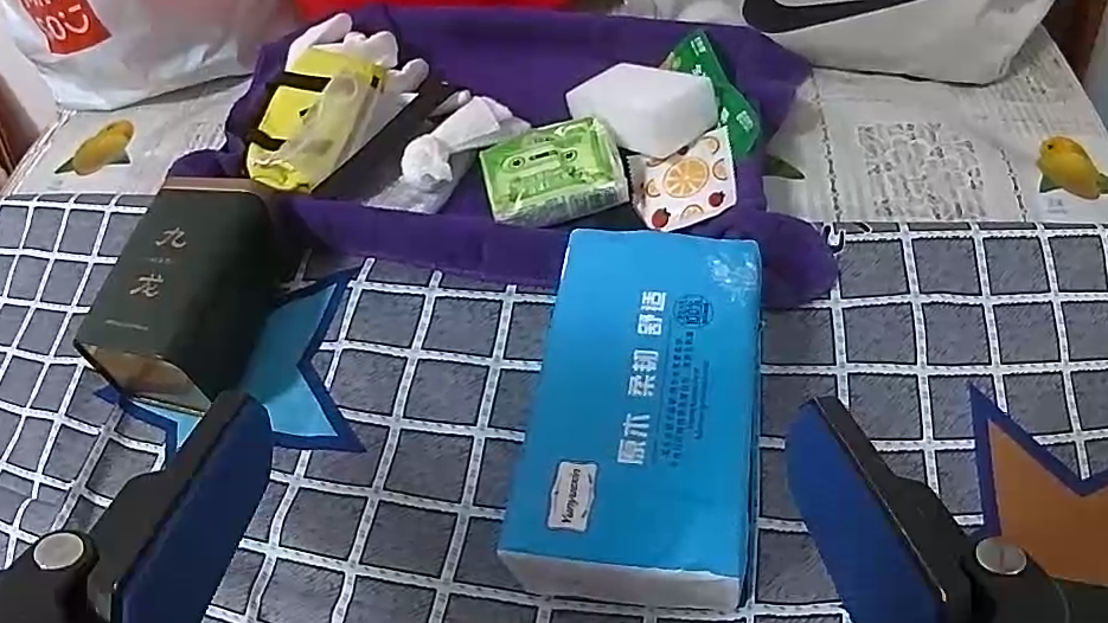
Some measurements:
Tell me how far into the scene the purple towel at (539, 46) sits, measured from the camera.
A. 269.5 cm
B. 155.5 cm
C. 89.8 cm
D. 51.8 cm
D.
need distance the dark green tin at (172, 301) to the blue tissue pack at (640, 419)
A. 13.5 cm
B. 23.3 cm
B.
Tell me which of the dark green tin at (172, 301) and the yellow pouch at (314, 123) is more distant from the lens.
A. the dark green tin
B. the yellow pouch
B.
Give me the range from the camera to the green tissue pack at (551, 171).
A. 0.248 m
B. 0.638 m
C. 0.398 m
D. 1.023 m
C.
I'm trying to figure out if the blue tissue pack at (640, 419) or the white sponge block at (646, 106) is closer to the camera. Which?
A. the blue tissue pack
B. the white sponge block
A.
